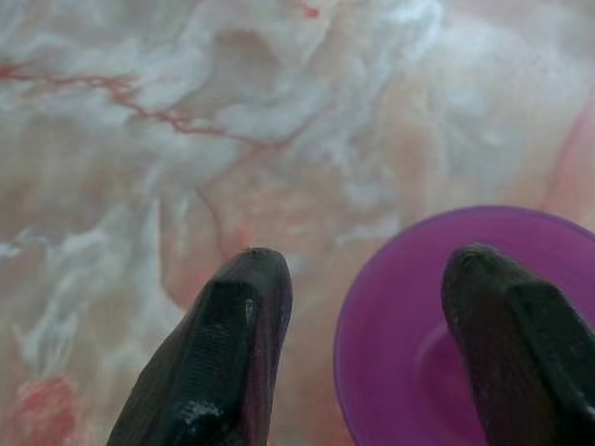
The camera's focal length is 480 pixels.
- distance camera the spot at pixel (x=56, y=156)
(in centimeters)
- 31.3 cm
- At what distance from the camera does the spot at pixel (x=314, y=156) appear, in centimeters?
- 24.3 cm
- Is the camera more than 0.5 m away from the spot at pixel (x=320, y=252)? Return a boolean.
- False
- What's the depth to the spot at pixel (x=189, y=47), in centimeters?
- 30.8 cm
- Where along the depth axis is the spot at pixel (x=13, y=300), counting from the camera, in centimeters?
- 27.7 cm
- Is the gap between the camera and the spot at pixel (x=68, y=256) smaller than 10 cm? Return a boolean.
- False
